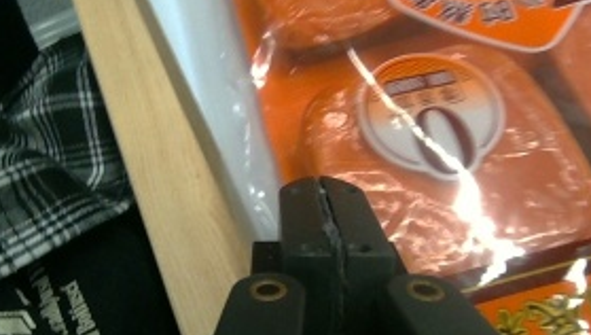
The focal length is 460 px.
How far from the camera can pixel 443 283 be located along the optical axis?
0.07 metres

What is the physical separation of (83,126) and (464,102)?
22.6cm

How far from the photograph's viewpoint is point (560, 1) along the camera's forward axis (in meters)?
0.17

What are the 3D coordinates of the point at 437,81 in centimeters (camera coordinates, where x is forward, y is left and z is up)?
(15.2, -4.6, 2.8)

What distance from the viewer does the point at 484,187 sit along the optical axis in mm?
130

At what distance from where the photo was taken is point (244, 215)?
0.513ft

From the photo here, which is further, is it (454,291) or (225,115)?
(225,115)

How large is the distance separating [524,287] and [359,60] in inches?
3.58

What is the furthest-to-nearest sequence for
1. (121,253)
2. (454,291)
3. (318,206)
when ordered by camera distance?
(121,253) → (318,206) → (454,291)

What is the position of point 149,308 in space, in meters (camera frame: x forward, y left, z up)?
(0.185, 0.060, -0.058)

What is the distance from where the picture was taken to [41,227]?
7.06 inches

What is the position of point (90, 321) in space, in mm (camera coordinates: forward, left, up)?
(179, 83, -62)

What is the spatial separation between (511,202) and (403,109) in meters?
0.04

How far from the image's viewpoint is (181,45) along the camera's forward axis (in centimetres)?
18.6

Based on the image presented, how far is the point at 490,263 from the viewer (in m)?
0.12

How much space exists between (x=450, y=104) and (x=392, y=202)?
3.8cm

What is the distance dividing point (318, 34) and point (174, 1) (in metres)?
0.07

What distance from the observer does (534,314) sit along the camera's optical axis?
0.11m

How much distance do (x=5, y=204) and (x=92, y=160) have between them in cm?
9.3

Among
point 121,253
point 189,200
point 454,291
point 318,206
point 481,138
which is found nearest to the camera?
point 454,291

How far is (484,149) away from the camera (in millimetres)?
136

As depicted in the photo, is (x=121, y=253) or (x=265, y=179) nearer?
(x=265, y=179)

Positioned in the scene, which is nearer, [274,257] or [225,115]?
[274,257]
